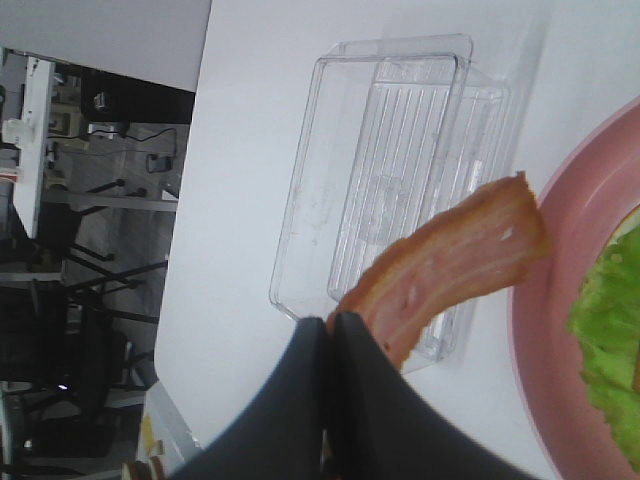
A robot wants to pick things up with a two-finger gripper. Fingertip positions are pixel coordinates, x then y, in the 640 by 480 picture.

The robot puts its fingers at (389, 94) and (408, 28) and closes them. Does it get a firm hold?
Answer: Yes

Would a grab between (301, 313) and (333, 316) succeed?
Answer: No

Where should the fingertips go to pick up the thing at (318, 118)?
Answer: [[375, 89], [384, 33]]

